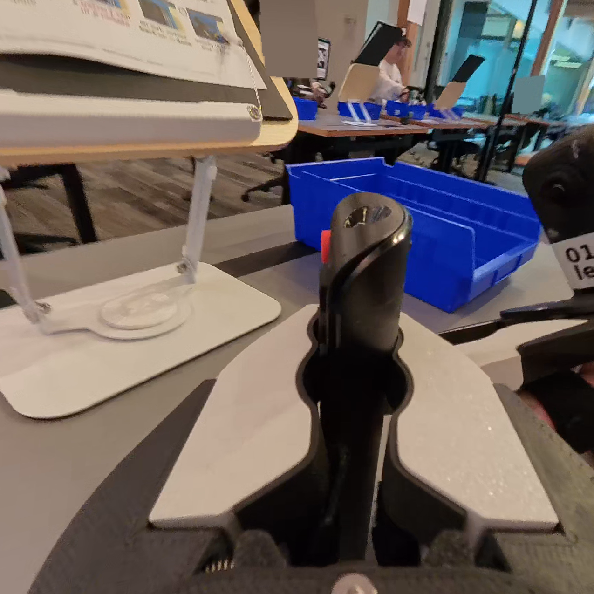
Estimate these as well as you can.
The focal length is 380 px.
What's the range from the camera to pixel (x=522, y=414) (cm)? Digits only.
7.3

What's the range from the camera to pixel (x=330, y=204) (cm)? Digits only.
49.4

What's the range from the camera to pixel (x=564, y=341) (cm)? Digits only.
12.0

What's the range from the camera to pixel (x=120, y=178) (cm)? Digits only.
377.3

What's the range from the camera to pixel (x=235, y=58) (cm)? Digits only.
35.9

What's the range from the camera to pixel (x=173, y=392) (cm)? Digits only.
29.6

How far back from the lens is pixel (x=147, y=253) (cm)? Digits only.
51.5

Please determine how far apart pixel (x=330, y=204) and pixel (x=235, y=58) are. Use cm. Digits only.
18.6

